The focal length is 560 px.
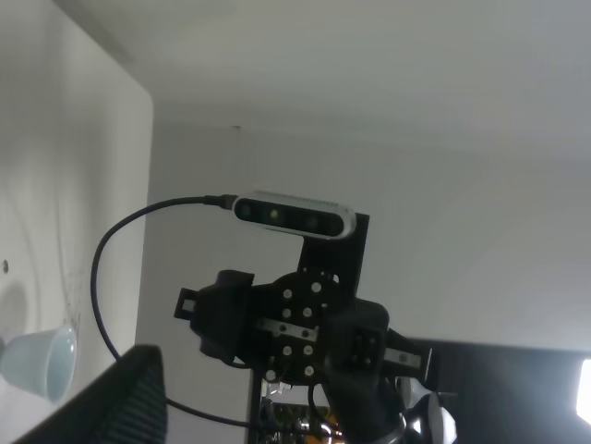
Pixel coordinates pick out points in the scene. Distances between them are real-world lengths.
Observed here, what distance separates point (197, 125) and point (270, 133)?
0.561ft

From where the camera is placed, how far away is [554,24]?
0.494m

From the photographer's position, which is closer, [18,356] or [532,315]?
[18,356]

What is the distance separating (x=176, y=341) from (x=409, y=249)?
58.5 cm

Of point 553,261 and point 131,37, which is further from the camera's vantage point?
point 553,261

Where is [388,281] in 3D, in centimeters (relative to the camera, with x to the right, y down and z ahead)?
(21.1, 13.2, 134.5)

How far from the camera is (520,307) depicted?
134.5cm

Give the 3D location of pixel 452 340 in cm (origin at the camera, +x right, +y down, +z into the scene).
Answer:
(36.6, 27.5, 135.5)

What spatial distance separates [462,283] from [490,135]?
1.350 ft

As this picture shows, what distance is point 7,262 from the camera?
1.365 ft

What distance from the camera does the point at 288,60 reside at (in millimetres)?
673

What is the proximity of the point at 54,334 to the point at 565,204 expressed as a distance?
121.6cm

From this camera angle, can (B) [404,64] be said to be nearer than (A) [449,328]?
Yes

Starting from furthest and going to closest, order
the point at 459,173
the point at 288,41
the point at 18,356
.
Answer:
the point at 459,173 → the point at 288,41 → the point at 18,356

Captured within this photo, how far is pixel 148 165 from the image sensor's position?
813mm

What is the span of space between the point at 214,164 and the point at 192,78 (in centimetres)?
52.2

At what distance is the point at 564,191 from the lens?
1.318m

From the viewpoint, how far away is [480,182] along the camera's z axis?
1.321m

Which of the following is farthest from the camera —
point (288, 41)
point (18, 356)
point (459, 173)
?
point (459, 173)

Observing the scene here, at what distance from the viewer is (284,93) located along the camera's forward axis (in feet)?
2.834

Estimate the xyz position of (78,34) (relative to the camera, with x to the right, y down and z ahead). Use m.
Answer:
(-0.204, -0.176, 0.520)

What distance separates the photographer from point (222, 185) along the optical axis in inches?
52.56

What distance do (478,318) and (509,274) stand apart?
0.128 metres
